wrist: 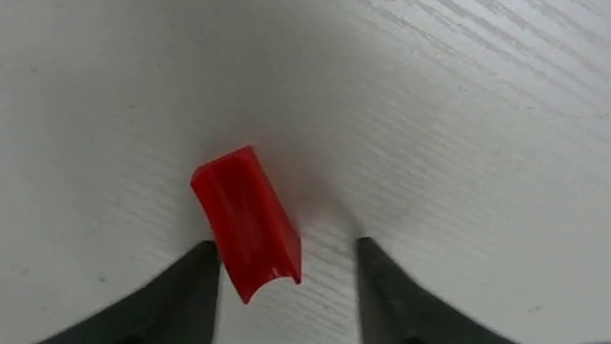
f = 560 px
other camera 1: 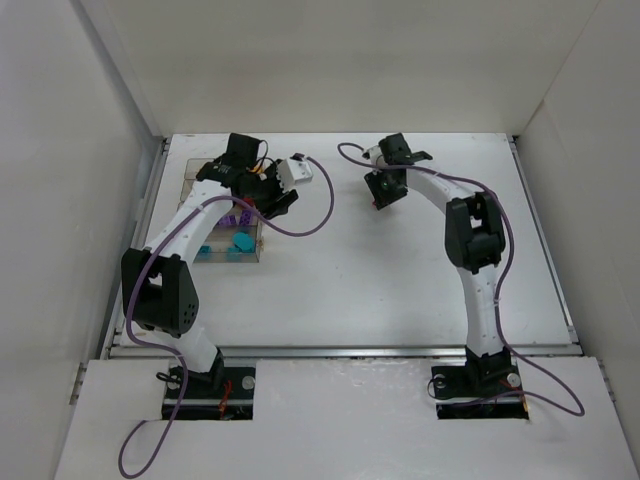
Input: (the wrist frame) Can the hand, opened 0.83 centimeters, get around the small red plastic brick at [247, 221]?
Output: no
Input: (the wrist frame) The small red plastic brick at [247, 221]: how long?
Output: 3.4 centimeters
